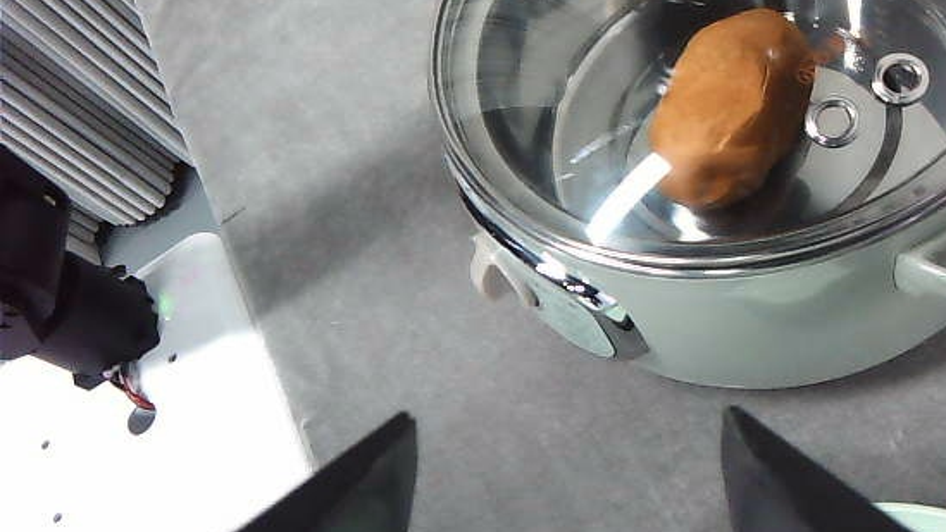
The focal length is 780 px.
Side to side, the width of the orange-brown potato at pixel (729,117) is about 60 millimeters.
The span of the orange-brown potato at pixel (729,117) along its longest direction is 87 millimeters.
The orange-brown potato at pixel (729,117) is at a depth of 307 millimeters.
